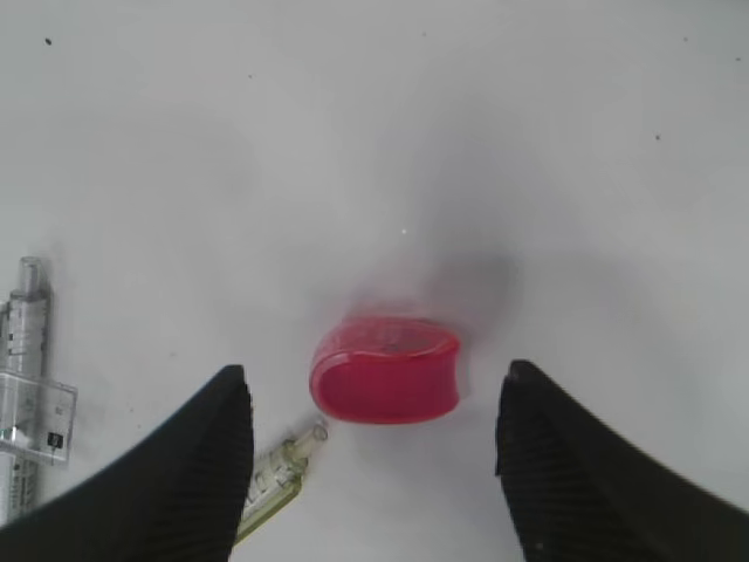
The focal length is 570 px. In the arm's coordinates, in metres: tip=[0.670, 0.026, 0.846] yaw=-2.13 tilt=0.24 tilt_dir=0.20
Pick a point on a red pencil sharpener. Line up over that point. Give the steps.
Red pencil sharpener: pixel (386, 372)
Going straight down, the gripper lands at: (398, 296)
Error right in the image ≈ 0.001 m
Error up in the image ≈ -0.009 m
Image right, in the arm's axes = (cos(yaw), sin(yaw)) = (cos(-2.13), sin(-2.13)) = (-0.531, -0.848)
Image up, in the arm's axes = (-sin(yaw), cos(yaw)) = (0.848, -0.531)
Move = error right × image right + error up × image up = 0.001 × (-0.531, -0.848) + (-0.009) × (0.848, -0.531) = (-0.008, 0.004) m
New position = tip + move = (0.670, 0.026) + (-0.008, 0.004) = (0.662, 0.030) m
Distance to move = √((-0.008)² + 0.004²) = 0.009 m
Already lined up (within 0.02 m)? 0.009 < 0.02, so yes
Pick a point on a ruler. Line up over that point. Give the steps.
Ruler: pixel (31, 416)
Going straight down, the gripper lands at: (398, 296)
Error right in the image ≈ -0.118 m
Error up in the image ≈ -0.042 m
Image right, in the arm's axes = (cos(yaw), sin(yaw)) = (cos(-2.13), sin(-2.13)) = (-0.531, -0.848)
Image up, in the arm's axes = (-sin(yaw), cos(yaw)) = (0.848, -0.531)
Move = error right × image right + error up × image up = -0.118 × (-0.531, -0.848) + (-0.042) × (0.848, -0.531) = (0.027, 0.122) m
New position = tip + move = (0.670, 0.026) + (0.027, 0.122) = (0.697, 0.148) m
Distance to move = √(0.027² + 0.122²) = 0.125 m
Already lined up (within 0.02 m)? 0.125 ≥ 0.02, so no
